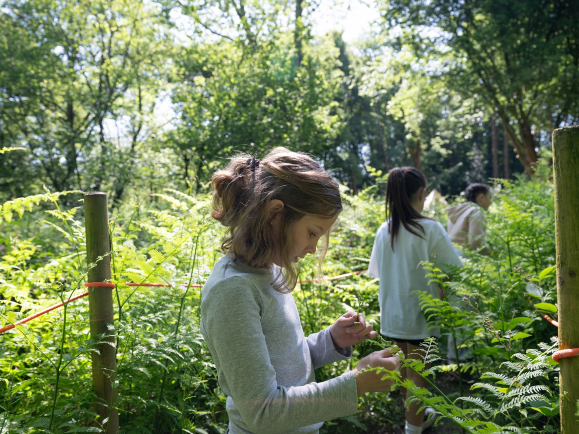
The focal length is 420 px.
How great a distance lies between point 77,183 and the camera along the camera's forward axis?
11.9 m

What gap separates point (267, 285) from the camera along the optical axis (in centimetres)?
149

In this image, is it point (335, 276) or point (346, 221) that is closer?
point (335, 276)

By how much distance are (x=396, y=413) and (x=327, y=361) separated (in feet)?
7.48

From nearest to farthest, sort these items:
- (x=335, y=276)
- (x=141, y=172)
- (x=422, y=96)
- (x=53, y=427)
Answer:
(x=53, y=427), (x=335, y=276), (x=141, y=172), (x=422, y=96)

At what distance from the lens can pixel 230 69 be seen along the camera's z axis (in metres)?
11.3

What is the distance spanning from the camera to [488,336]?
2379 millimetres

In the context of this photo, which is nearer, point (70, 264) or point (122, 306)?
point (122, 306)

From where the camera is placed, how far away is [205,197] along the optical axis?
419 cm

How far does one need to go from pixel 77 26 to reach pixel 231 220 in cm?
1383

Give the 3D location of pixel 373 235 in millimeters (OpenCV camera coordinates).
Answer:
(1010, 217, 5020)

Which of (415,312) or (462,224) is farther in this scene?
(462,224)

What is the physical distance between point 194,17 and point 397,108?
8859mm

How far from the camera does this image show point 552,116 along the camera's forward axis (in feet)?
50.4

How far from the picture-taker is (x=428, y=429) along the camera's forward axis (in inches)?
138

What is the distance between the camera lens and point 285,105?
11.7 m

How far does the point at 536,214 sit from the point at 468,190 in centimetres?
208

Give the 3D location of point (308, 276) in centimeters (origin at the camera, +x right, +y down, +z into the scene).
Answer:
(18, 55, 387)

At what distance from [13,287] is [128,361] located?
27.8 inches

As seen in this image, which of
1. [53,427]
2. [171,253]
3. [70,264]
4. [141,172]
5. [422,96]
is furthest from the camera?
[422,96]

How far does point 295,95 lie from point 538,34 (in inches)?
296

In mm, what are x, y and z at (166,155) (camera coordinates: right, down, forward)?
(-3593, -1811, 12297)

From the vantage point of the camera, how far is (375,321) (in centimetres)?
346
